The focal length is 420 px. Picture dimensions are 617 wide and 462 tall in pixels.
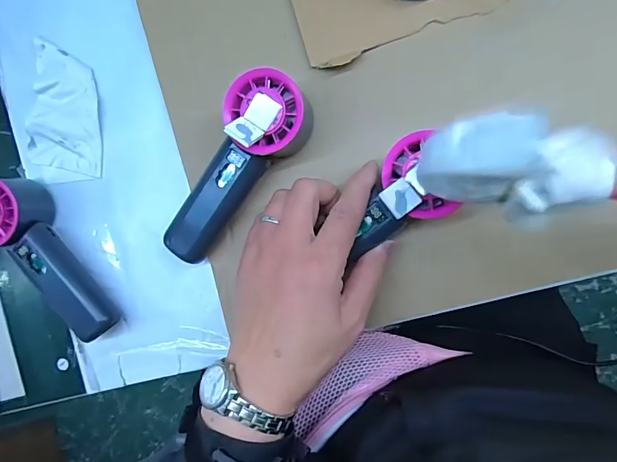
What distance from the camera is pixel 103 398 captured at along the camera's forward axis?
1152mm

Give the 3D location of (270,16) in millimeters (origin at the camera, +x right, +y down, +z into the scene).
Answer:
(-32, -175, 342)

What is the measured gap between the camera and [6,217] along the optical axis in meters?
0.32

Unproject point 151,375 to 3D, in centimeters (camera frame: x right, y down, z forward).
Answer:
(-13.7, 12.6, 35.8)

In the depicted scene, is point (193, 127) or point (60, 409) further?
point (60, 409)

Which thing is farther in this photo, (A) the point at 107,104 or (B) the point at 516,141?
(A) the point at 107,104

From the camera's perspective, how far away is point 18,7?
368 millimetres

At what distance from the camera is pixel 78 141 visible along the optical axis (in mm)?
358

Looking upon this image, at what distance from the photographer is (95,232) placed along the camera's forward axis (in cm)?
36.4

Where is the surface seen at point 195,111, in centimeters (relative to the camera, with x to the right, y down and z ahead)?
(-9.4, -10.0, 34.4)

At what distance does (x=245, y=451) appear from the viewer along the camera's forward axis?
0.827ft

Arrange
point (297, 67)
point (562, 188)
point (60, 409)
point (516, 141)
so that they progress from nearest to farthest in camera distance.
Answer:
point (516, 141) < point (562, 188) < point (297, 67) < point (60, 409)

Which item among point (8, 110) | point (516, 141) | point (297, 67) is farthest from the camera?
point (8, 110)

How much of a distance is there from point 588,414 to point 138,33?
1.413 feet

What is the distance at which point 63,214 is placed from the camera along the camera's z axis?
0.36 meters

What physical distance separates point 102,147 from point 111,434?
1063 millimetres

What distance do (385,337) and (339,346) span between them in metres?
0.14

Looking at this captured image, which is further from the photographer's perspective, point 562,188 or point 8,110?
point 8,110

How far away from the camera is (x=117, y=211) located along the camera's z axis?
1.175ft

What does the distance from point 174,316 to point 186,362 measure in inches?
1.58

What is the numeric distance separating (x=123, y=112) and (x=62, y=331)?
7.97 inches

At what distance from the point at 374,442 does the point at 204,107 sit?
284 mm

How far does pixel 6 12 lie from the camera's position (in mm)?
370
